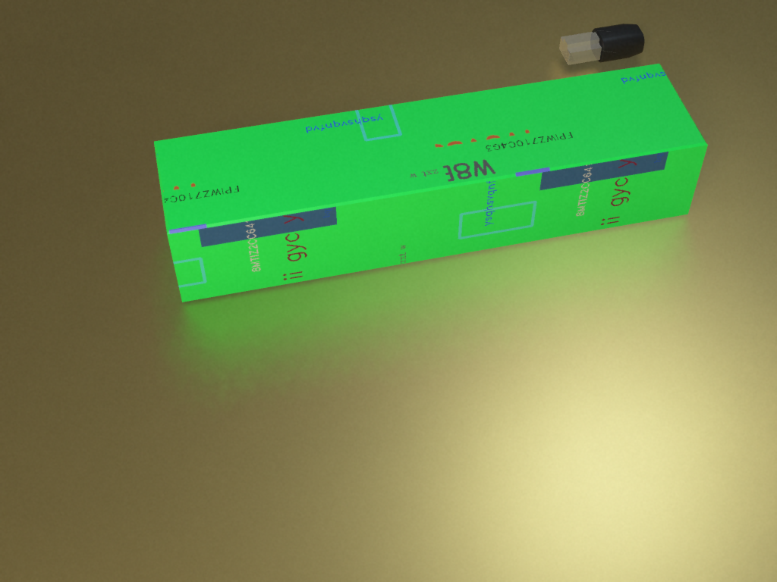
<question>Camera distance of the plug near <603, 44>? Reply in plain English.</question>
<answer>Close to 50.3 centimetres.</answer>
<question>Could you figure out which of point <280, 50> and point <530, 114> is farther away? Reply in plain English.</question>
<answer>That would be point <280, 50>.</answer>
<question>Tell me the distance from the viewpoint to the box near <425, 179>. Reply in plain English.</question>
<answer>41.1 centimetres from the camera.</answer>
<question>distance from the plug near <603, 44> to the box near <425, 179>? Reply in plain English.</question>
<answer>Straight line: 13.9 centimetres.</answer>
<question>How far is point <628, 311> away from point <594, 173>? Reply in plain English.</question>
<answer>The distance is about 5.2 centimetres.</answer>
